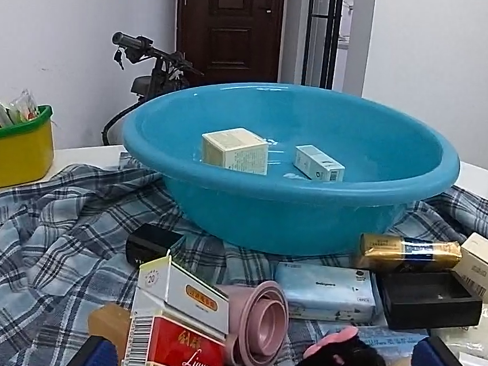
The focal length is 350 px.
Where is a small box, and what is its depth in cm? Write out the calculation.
Position in the image: (238, 149)
Edges: (202, 142), (268, 154)
Span in the image = sqrt((268 - 202)^2 + (154 - 142)^2) = 67 px
Physical span: about 7.3 cm
Depth = focal length * physical span / span in the image = 350 * 7.3 / 67 = 38.1 cm
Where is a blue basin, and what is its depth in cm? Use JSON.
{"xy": [398, 163], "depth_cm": 39.6}
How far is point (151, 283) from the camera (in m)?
0.164
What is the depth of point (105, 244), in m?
0.306
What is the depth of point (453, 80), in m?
1.465
